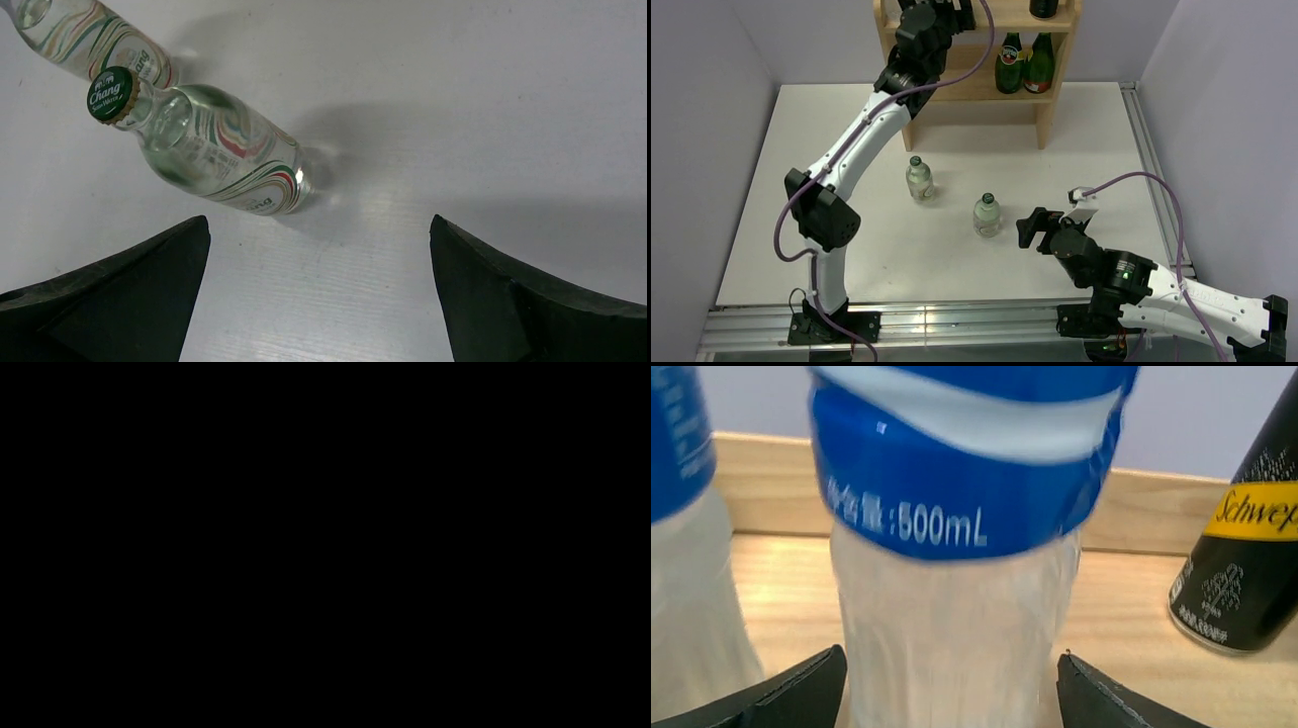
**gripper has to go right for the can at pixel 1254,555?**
yes

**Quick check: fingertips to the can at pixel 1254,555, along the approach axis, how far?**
About 58 mm, forward only.

